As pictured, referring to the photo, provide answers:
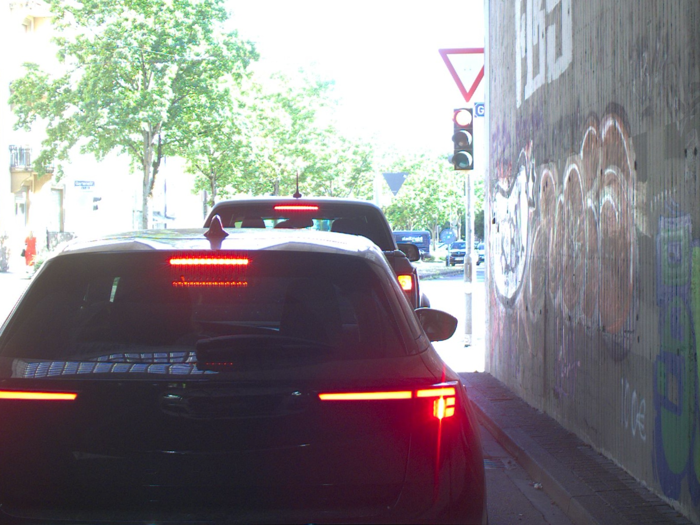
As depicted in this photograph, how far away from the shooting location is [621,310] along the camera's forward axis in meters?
9.45

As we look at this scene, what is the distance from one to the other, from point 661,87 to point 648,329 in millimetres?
1387

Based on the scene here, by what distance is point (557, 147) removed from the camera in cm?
1193

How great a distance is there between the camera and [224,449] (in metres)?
4.27

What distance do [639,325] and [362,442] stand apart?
4867mm

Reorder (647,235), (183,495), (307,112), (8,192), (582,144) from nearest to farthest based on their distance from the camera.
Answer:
1. (183,495)
2. (647,235)
3. (582,144)
4. (8,192)
5. (307,112)

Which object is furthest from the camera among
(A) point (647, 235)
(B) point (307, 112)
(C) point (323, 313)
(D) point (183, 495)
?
(B) point (307, 112)

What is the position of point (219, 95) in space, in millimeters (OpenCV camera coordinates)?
(-4940, -6282, 56767)

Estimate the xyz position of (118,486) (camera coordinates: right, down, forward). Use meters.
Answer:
(-0.66, 0.63, 4.27)

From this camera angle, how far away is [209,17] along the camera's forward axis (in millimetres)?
55266

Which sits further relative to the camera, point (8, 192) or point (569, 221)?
point (8, 192)

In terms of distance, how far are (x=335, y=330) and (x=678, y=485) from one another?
4041 mm

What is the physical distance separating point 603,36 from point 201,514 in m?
6.47

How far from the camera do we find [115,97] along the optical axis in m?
54.3

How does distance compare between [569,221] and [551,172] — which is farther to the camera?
[551,172]

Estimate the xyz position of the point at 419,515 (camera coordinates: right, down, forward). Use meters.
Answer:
(0.20, 0.73, 4.36)

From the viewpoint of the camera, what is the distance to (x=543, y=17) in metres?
12.7

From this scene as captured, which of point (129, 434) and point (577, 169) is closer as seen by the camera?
point (129, 434)

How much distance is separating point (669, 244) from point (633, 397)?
4.25 feet

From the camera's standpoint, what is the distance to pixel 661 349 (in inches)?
327

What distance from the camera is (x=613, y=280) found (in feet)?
31.7

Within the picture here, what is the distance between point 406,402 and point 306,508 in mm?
431

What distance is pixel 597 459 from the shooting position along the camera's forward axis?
9.76m
